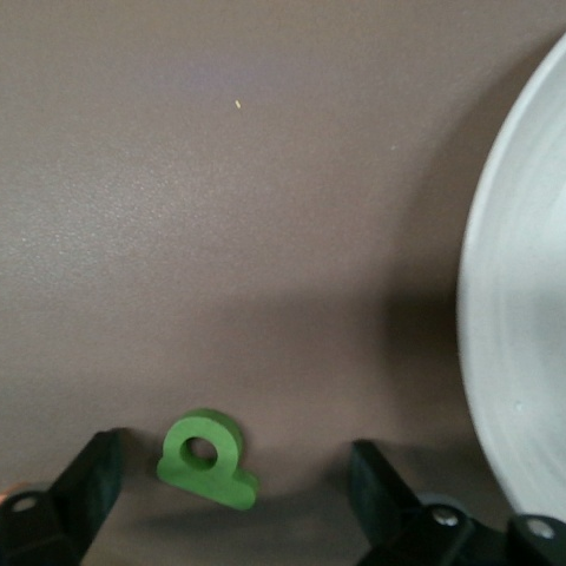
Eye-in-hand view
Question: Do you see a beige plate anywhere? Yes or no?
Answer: yes

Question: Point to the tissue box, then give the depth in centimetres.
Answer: no tissue box in view

